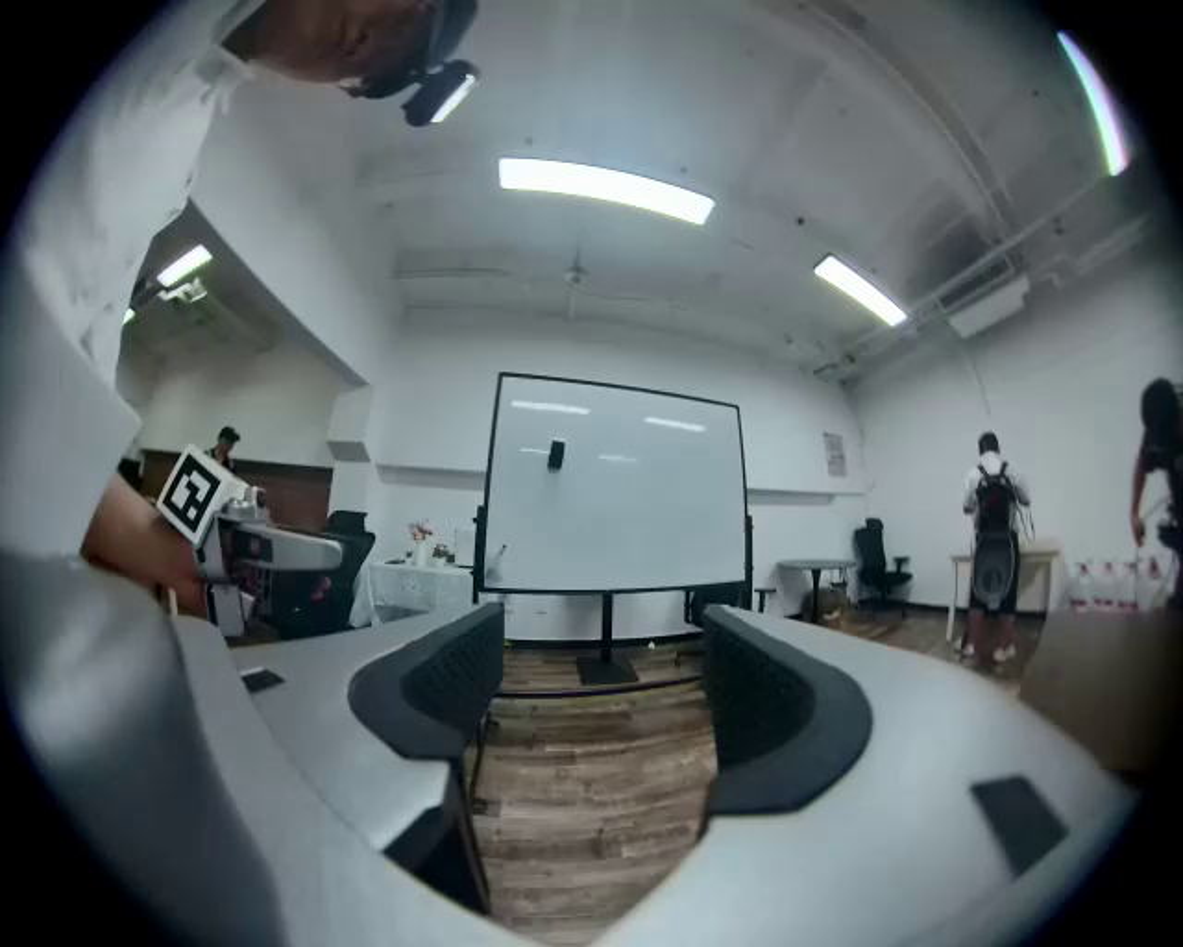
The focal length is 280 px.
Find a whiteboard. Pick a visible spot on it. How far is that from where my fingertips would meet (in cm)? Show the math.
Where the fingertips would meet: at (575, 601), depth ≈ 10.7 cm
Whiteboard: at (616, 487), depth ≈ 117.8 cm
Ahead = object depth - fingertip depth = 117.8 - 10.7 = 107.1 cm
Right of the fingertips ≈ 10.7 cm
Down from the fingertips ≈ 1.7 cm
Total distance = √(ahead² + right² + down²) = √(107.1² + 10.7² + 1.7²) = 107.6 cm
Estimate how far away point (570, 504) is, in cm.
112.6
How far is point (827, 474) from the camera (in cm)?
294.9
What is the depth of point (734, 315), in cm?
253.7
